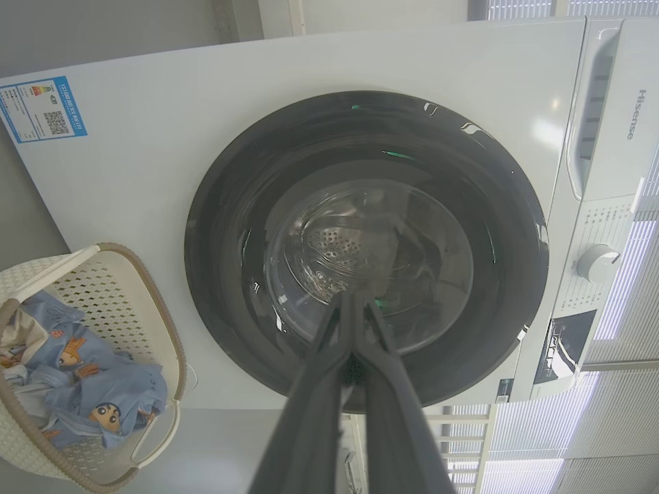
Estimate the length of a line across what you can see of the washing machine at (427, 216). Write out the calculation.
Real size ≈ 73.7 cm
Edge pixels: (67, 243), (637, 201)
Size in the image = √((637 - 67)² + (243 - 201)²) = 572 px
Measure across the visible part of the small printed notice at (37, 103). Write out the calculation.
Real size ≈ 6.4 cm
Edge pixels: (34, 81), (44, 139)
Size in the image = √((44 - 34)² + (139 - 81)²) = 59 px
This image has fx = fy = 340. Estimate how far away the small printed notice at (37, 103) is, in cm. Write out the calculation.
Depth = focal length · real size / size in the image = 340 · 6.4 / 59 = 36.9 cm
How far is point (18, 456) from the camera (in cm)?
33.8
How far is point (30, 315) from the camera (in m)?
0.376
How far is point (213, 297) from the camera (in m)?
0.447
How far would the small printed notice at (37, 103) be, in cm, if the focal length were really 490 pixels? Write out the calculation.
Depth = focal length · real size / size in the image = 490 · 6.4 / 59 = 53.2 cm
